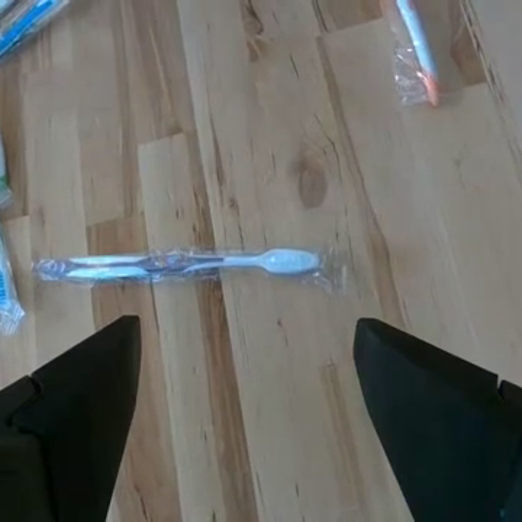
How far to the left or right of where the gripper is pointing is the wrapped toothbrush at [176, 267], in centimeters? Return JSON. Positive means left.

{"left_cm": 3.1}

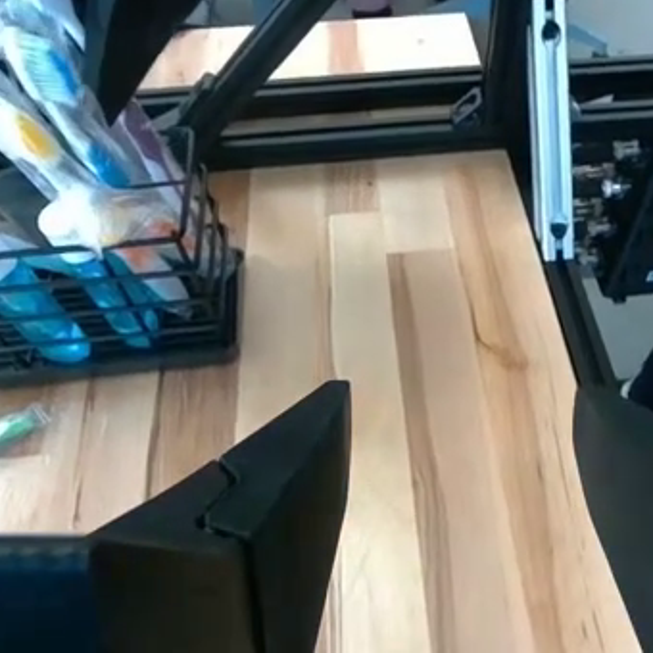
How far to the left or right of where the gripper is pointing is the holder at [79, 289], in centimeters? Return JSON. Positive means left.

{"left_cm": 16.4}

